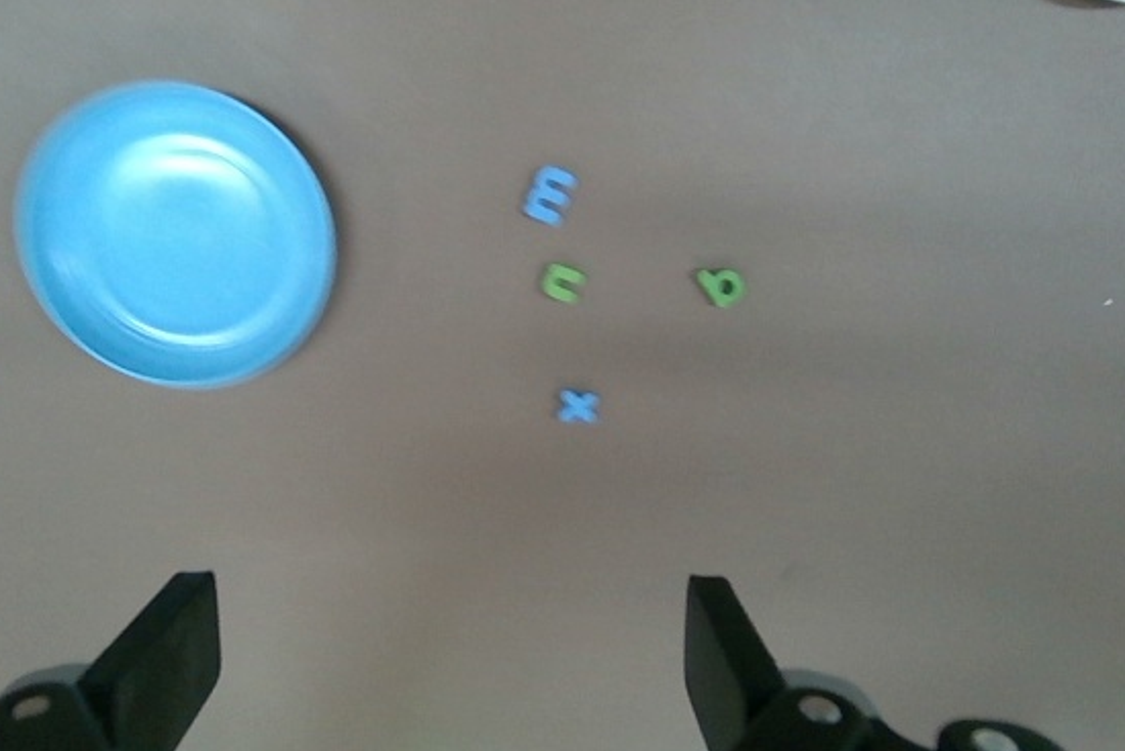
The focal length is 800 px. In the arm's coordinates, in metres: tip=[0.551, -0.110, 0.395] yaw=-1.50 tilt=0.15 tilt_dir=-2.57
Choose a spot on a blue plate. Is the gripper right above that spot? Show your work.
Blue plate: at (174, 228)
Spot straight below the gripper: (445, 283)
Error right in the image ≈ -0.180 m
Error up in the image ≈ 0.045 m
Image right, in the arm's axes = (cos(yaw), sin(yaw)) = (cos(-1.50), sin(-1.50)) = (0.071, -0.997)
Image up, in the arm's axes = (-sin(yaw), cos(yaw)) = (0.997, 0.071)
Move = error right × image right + error up × image up = -0.180 × (0.071, -0.997) + 0.045 × (0.997, 0.071) = (0.032, 0.183) m
Target = tip + move = (0.551, -0.110) + (0.032, 0.183) = (0.583, 0.073) m
Length of the move = √(0.032² + 0.183²) = 0.186 m
Lined up (within 0.02 m)? 0.186 ≥ 0.02, so no
